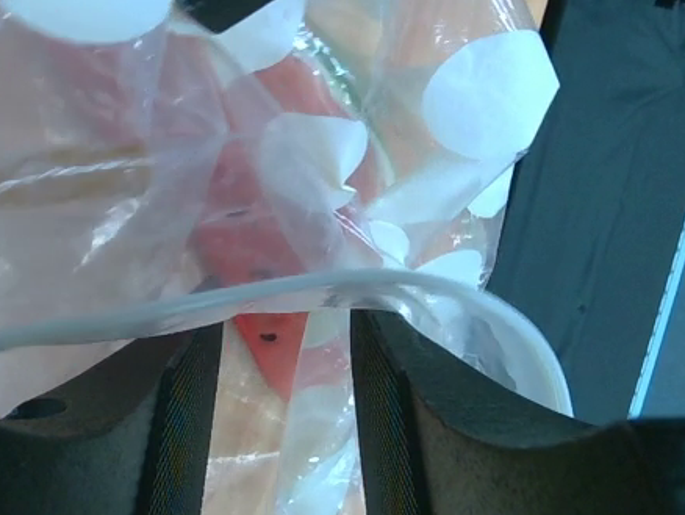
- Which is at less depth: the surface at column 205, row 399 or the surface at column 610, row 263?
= surface at column 205, row 399
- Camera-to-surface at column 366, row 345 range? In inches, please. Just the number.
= 4.7
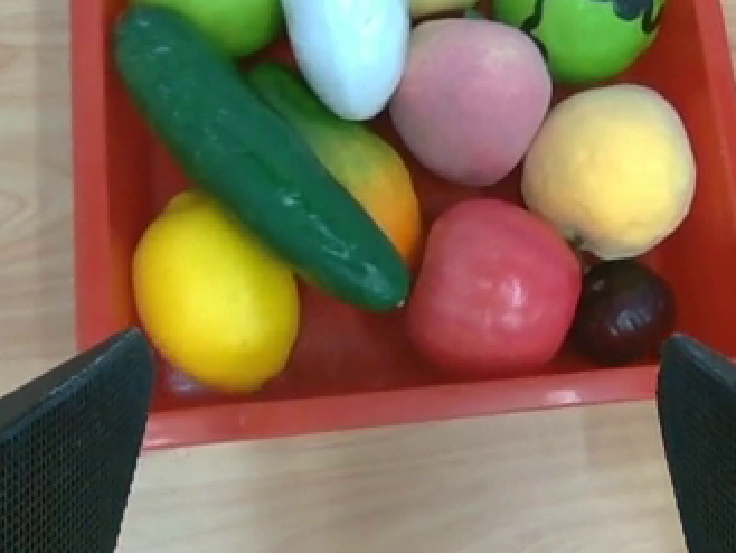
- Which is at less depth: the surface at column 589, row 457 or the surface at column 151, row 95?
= surface at column 151, row 95
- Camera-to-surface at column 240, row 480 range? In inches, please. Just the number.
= 16.2
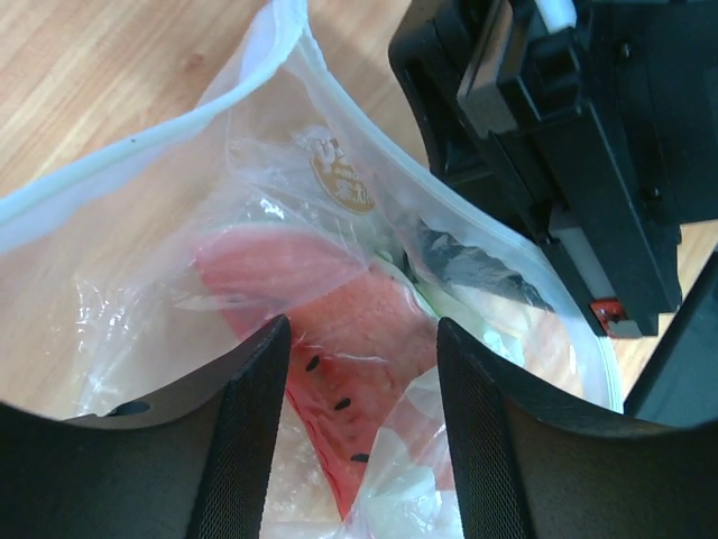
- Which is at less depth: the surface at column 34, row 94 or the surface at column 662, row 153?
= surface at column 662, row 153
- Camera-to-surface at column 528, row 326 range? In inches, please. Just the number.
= 8.4
